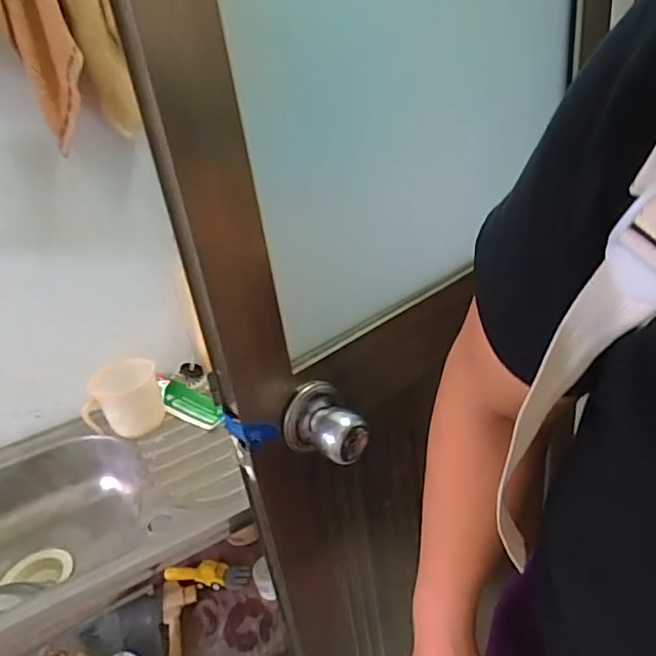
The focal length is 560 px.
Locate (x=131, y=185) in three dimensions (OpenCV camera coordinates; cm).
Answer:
(-28.5, -20.8, 83.1)

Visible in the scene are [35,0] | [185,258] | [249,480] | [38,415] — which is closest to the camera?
[185,258]

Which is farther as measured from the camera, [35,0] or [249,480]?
[35,0]

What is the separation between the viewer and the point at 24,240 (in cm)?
85.1

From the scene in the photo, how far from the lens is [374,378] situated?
58.4 centimetres

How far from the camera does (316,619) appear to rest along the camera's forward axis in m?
1.025

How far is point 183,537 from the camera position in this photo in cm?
68.4

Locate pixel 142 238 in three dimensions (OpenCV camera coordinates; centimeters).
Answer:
(-28.8, -14.0, 88.6)

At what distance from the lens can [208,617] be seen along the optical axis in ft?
3.154

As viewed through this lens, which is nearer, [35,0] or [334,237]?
[334,237]

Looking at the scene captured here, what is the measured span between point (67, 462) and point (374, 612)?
54.1 cm

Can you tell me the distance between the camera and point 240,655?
89.3 cm

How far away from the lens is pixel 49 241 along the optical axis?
861 millimetres

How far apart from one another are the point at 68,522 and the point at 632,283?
3.086ft

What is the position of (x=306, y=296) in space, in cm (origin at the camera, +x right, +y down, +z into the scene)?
(-2.5, -3.9, 69.0)

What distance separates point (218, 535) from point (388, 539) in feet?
0.758

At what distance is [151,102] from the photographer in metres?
0.385

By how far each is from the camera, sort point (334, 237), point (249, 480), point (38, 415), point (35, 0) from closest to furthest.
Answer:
point (249, 480), point (334, 237), point (35, 0), point (38, 415)

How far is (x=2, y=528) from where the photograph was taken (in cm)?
86.7

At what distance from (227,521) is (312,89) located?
1.709ft

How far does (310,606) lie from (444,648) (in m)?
0.682

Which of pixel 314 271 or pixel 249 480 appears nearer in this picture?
pixel 249 480

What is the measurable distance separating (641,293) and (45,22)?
79.8 centimetres
